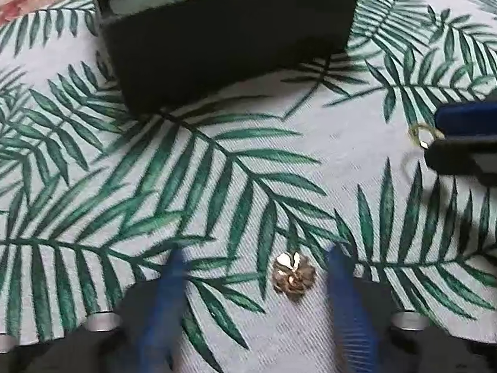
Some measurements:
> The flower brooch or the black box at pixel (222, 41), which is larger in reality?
The black box
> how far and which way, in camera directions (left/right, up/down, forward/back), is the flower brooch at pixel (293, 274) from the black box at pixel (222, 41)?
Right by 0.028 metres; down by 0.094 metres; back by 0.030 metres
